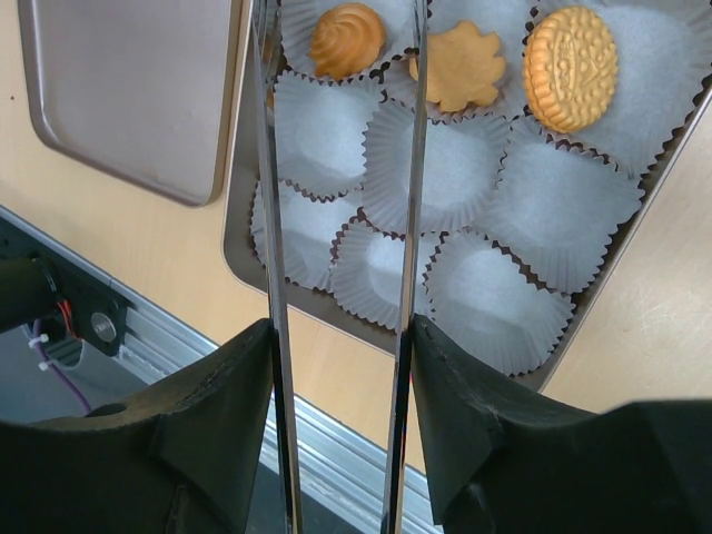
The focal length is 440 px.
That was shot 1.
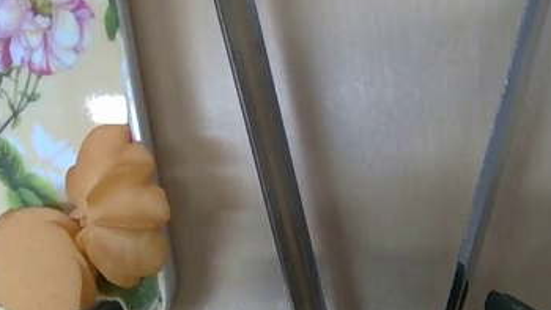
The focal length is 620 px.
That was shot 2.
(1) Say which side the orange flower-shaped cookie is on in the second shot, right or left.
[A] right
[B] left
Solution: [B] left
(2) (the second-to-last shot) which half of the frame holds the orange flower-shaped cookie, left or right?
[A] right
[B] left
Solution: [A] right
